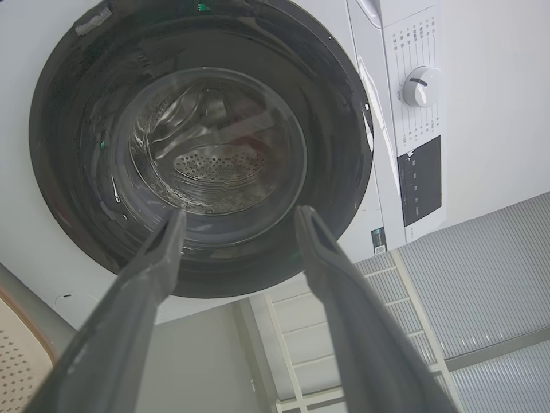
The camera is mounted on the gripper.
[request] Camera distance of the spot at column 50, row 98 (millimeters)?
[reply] Its depth is about 326 millimeters.
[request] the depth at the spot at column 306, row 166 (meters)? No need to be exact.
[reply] Depth: 0.46 meters.
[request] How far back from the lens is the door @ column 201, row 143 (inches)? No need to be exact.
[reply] 19 inches from the camera.
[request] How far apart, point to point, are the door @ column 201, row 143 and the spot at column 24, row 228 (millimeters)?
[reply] 355 millimeters
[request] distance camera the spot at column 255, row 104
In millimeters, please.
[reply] Its depth is about 429 millimeters.
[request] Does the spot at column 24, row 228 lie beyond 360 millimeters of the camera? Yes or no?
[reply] yes
